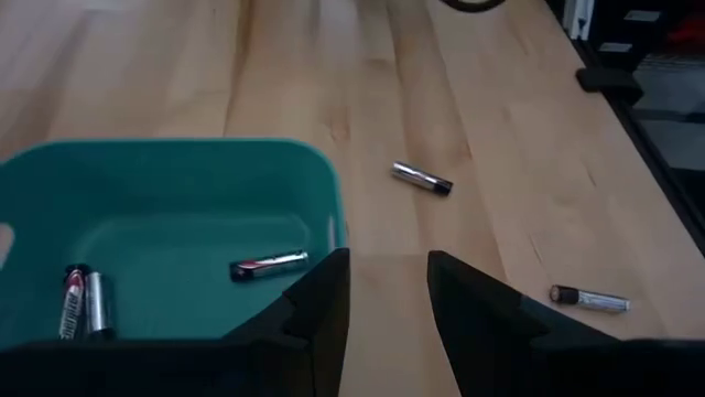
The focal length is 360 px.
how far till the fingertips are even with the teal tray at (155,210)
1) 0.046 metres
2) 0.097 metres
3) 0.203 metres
2
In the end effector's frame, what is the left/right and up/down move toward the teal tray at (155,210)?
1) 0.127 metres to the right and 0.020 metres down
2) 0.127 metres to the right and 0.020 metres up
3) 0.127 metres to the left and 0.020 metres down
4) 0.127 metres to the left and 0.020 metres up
3
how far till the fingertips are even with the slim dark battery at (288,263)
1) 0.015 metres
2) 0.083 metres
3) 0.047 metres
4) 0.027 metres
2
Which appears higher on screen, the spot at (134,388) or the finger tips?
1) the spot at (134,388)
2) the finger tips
2
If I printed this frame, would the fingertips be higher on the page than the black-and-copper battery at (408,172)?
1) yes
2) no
2
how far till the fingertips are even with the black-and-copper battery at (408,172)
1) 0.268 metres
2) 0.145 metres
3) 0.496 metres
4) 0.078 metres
2
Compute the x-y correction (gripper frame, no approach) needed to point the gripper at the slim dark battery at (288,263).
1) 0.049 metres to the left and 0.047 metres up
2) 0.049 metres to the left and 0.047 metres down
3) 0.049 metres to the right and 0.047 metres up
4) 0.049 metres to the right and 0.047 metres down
2
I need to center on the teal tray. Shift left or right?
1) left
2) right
1
